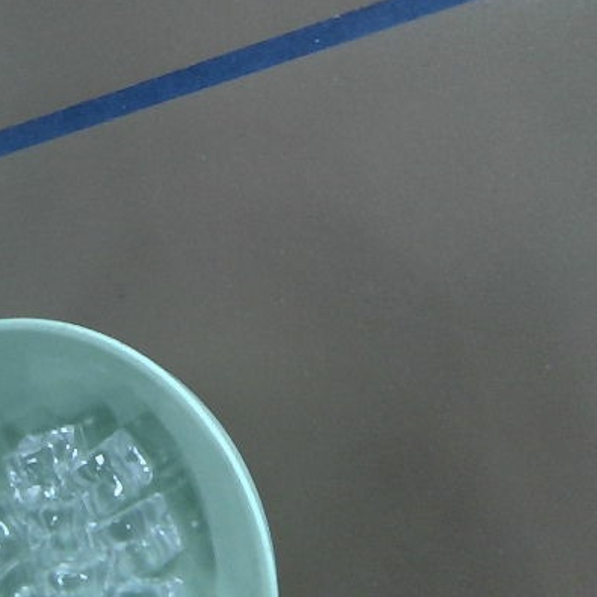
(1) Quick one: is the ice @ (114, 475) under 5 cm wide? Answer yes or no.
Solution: yes
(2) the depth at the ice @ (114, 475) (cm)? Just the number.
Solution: 22.2
